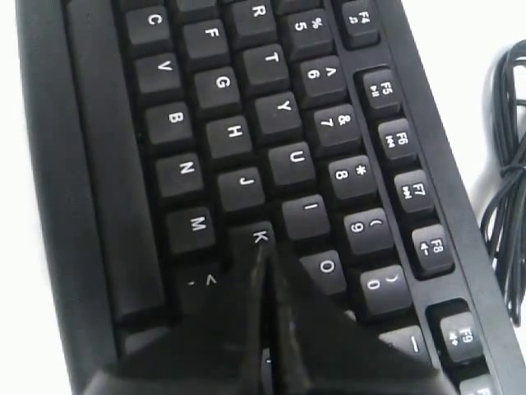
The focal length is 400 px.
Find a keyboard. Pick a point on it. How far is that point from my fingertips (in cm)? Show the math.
Where the fingertips would meet: at (267, 295), depth ≈ 12.0 cm
Keyboard: at (201, 129), depth ≈ 14.0 cm
Forward = object depth − fingertip depth = 14.0 − 12.0 = 2.0 cm
Right of the fingertips ≈ -2.3 cm
Down from the fingertips ≈ -5.2 cm
Straight-line distance = √(forward² + right² + down²) = √(2.0² + (-2.3)² + (-5.2)²) = 6.0 cm
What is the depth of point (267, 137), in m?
0.139
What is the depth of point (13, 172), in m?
0.150
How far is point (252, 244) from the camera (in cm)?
13.2
